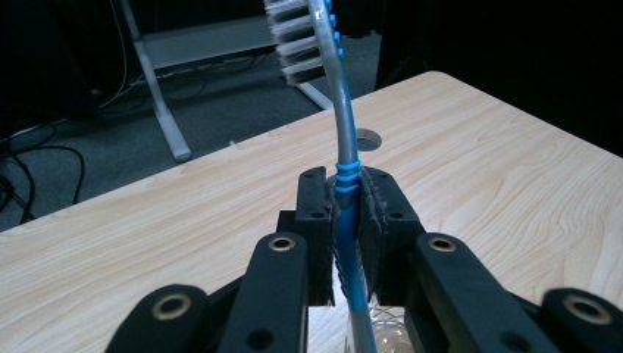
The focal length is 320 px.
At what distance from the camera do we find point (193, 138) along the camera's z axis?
144.1 cm

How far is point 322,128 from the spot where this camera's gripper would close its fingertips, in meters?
0.334

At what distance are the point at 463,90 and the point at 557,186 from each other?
21.8 cm

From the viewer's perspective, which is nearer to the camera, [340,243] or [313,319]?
[340,243]

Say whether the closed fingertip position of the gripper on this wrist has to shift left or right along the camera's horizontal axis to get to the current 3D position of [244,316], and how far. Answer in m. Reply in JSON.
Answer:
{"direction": "left", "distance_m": 0.021}

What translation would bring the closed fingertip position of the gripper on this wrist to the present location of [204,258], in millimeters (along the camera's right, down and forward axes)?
(-108, 68, 181)

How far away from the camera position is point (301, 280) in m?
0.061

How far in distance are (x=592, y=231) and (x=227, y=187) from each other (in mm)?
385

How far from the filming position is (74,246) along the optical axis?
0.986 ft

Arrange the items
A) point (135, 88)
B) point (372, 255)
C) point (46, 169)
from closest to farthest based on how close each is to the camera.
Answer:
point (372, 255) → point (46, 169) → point (135, 88)

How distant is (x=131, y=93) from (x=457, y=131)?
1776 millimetres

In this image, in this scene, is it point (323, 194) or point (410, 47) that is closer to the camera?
point (323, 194)

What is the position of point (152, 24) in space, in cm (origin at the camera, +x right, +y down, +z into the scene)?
(-65.7, -62.8, 130.2)

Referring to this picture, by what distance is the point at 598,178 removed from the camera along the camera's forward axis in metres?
0.377

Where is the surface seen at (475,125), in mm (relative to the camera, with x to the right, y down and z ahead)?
(231, -72, 448)

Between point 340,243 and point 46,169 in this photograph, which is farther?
point 46,169

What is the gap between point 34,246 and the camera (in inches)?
11.80

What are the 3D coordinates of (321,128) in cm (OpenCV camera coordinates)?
(1.3, -6.6, 43.9)

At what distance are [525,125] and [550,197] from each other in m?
0.143

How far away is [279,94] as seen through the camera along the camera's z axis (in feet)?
5.660

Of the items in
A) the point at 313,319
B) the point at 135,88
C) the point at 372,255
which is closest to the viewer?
the point at 372,255

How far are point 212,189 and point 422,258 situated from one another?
318mm

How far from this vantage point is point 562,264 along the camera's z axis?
0.294m

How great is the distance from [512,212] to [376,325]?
202 millimetres

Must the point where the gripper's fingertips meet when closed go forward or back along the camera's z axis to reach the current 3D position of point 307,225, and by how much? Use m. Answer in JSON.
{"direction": "back", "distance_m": 0.034}

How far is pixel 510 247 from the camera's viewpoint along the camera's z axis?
30.7cm

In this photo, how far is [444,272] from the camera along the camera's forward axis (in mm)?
62
